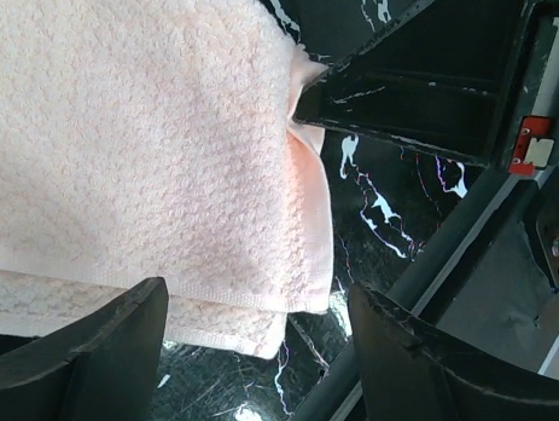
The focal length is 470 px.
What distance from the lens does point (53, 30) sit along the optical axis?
0.146 m

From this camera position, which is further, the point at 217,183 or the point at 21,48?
the point at 217,183

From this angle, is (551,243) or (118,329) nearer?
(118,329)

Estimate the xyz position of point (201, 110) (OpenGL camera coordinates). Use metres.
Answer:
(-0.029, 0.036, -0.172)

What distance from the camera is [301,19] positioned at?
212 mm

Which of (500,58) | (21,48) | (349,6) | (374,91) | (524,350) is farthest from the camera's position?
(524,350)

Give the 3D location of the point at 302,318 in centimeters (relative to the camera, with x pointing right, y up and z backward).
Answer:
(1.1, -5.1, -21.9)

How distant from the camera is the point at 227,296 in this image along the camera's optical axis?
18.3 centimetres

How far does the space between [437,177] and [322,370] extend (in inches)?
5.06

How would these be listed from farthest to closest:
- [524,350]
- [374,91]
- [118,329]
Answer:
[524,350] → [374,91] → [118,329]

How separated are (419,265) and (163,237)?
16.1cm

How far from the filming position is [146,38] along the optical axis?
161 millimetres

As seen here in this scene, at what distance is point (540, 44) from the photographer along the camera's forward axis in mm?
143

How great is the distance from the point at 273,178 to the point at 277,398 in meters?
0.101

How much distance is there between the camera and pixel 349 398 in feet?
0.816

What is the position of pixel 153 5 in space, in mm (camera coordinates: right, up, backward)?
(-42, 69, -160)

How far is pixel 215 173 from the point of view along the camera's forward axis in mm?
177

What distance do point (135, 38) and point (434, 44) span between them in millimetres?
103

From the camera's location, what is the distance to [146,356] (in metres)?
0.117

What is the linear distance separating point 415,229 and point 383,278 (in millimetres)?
36

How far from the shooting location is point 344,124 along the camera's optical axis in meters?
0.196

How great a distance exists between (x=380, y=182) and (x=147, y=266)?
13.1cm

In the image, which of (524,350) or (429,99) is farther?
(524,350)
